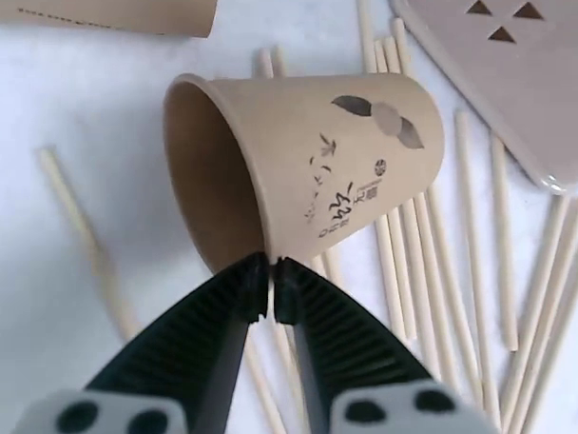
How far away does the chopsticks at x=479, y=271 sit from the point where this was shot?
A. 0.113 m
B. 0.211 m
B
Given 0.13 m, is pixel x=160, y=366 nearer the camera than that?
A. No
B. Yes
B
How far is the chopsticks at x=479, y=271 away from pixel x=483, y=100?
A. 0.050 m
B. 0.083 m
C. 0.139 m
B
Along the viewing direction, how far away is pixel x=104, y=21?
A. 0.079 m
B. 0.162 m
B
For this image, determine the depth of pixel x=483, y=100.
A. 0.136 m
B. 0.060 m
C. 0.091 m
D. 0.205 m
D
